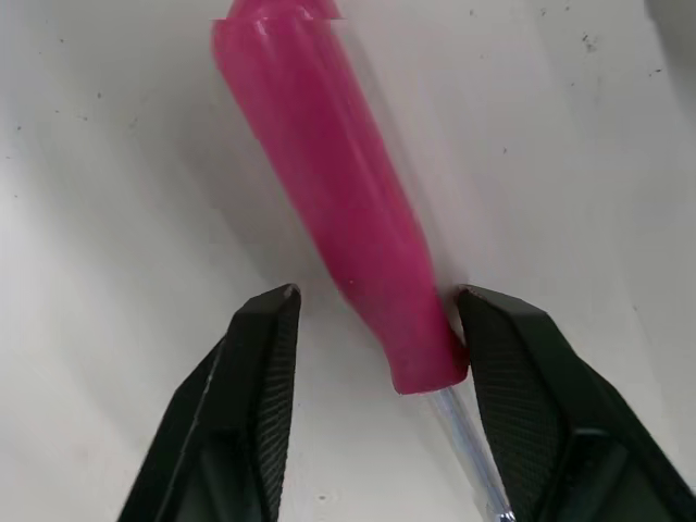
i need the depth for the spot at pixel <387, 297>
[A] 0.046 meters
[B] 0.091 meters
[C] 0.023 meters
[B]
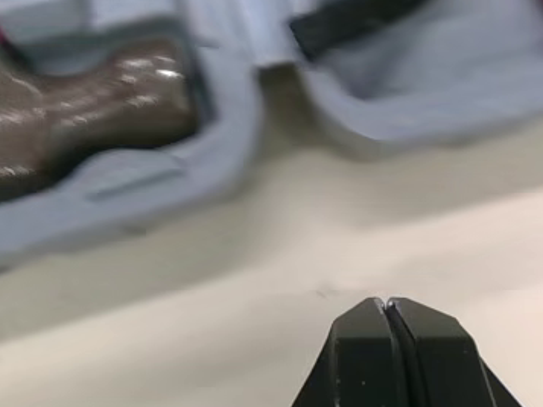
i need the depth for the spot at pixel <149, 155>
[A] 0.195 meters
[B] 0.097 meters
[B]
